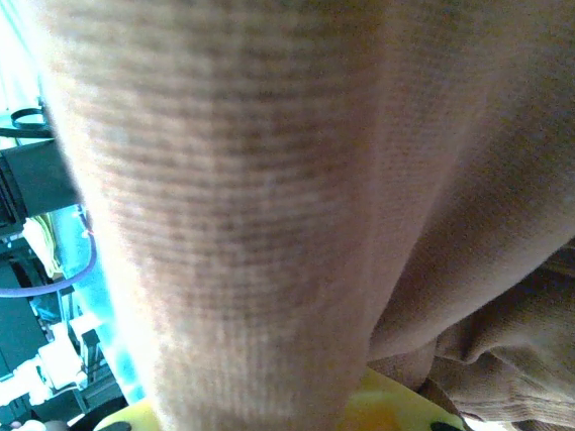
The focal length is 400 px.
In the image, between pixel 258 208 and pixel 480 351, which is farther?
pixel 480 351

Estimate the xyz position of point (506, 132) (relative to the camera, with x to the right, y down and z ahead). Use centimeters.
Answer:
(4.3, -1.6, 7.8)

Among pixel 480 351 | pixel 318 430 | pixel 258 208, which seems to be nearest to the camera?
pixel 258 208

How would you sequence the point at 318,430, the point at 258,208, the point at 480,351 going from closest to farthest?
the point at 258,208 → the point at 318,430 → the point at 480,351

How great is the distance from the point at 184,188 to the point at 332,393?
49mm

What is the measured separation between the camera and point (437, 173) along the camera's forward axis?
0.241ft

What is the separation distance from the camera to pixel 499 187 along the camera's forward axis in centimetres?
8.2

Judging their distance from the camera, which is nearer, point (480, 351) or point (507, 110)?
point (507, 110)

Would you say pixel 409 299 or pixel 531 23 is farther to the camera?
pixel 409 299

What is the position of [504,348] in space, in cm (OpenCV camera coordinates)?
(5.7, 3.5, 10.3)

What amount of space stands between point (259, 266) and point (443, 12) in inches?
1.80

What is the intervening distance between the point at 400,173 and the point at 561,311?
58mm

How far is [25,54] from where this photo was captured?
1.409 feet

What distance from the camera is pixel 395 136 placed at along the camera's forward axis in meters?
0.06

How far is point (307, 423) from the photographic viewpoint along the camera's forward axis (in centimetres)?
7.2

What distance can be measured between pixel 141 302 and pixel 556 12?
0.273ft

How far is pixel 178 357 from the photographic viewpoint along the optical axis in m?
0.06

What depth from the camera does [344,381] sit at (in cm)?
7.5

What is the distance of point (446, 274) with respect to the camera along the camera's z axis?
0.292ft

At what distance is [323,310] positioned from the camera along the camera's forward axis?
64 mm

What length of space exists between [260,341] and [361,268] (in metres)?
0.02

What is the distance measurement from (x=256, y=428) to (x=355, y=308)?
2.7 centimetres

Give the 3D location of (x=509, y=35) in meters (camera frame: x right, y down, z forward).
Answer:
(0.037, -0.030, 0.068)
